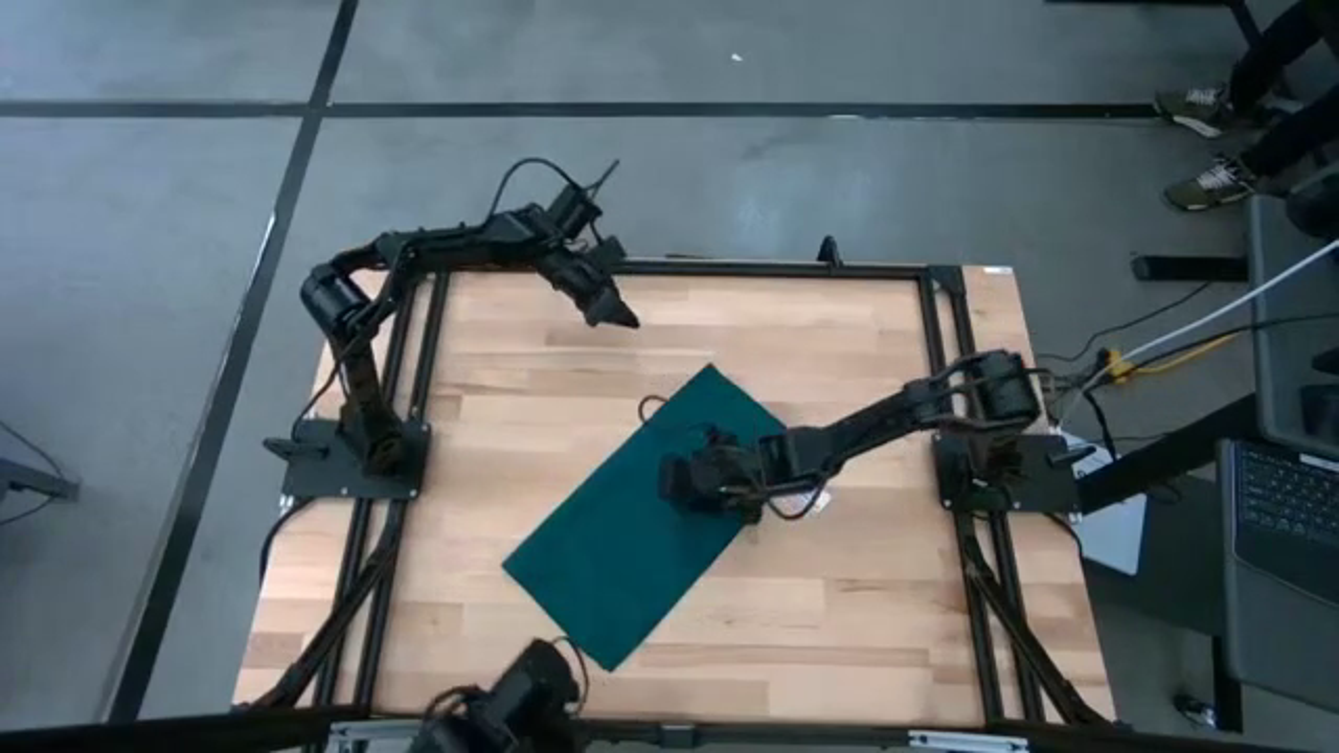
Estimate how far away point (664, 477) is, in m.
0.918
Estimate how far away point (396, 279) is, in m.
0.743
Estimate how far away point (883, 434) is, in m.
0.741
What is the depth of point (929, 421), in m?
0.702
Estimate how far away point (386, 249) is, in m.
0.741
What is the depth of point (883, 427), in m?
0.739
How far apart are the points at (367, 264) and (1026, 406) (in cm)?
73.8
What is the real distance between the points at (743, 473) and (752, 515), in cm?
17.2
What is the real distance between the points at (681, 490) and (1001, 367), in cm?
42.8
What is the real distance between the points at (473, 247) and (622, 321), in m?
0.268
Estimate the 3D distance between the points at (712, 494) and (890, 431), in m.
0.289
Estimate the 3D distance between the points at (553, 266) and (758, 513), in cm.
47.1
